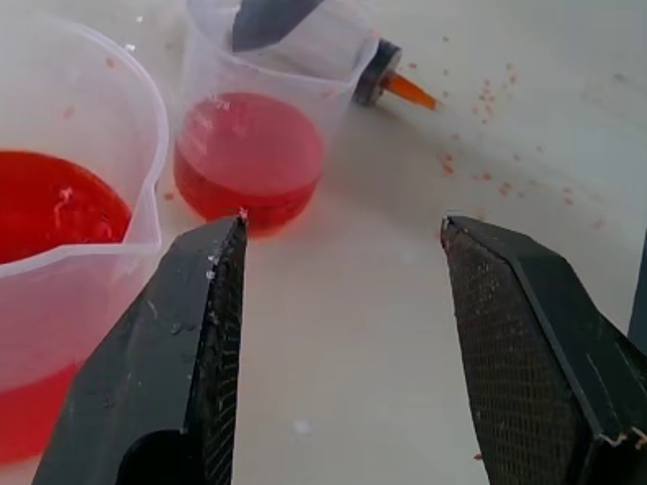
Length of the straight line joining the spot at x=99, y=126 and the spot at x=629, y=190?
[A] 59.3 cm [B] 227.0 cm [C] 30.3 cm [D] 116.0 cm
[C] 30.3 cm
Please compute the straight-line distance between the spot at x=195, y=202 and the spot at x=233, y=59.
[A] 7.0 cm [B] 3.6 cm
[A] 7.0 cm
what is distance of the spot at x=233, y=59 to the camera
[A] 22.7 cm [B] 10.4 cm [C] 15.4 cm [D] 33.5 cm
[A] 22.7 cm
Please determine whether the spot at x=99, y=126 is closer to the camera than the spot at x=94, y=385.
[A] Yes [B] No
[B] No
